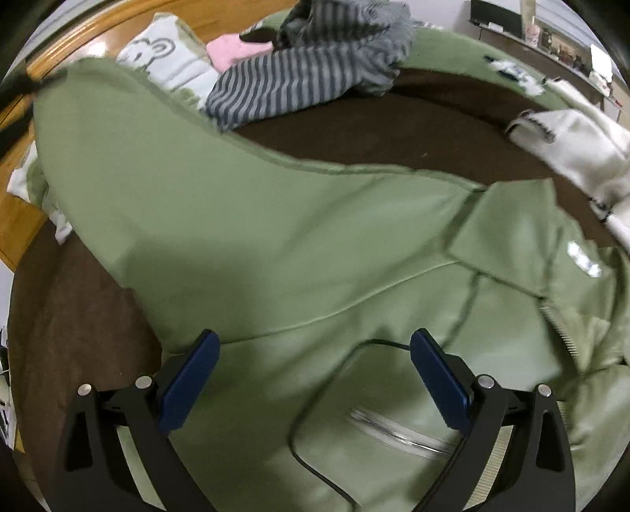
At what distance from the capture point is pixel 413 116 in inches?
11.58

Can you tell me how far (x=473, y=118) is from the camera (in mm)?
288

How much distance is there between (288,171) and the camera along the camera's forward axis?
226mm

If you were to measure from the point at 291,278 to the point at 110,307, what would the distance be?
192 mm

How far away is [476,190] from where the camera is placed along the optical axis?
7.34 inches

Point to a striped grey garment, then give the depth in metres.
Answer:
(307,75), 0.302 metres

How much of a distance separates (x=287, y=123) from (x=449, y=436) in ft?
1.293

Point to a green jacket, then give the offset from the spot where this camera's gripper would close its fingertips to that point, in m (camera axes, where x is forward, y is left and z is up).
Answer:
[275,252], offset (0.043, 0.029, 0.044)

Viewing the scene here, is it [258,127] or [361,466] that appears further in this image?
[258,127]

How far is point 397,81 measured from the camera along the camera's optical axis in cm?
33.1

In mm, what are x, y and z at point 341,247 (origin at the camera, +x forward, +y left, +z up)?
(169, -20, 10)

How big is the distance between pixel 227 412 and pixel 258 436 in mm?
22

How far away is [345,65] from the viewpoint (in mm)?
286

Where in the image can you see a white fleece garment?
(579, 145)

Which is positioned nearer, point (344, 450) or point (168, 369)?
point (168, 369)

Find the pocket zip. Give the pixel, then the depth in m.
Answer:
[398, 431], 0.099 m

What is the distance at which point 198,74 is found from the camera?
1.396 ft

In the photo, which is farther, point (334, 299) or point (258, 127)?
point (258, 127)

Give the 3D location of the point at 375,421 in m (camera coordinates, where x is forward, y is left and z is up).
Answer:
(0.103, -0.032, -0.084)

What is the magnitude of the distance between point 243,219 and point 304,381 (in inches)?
5.33

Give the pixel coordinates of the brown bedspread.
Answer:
(71, 322)

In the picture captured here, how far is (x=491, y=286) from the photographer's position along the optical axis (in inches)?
5.25
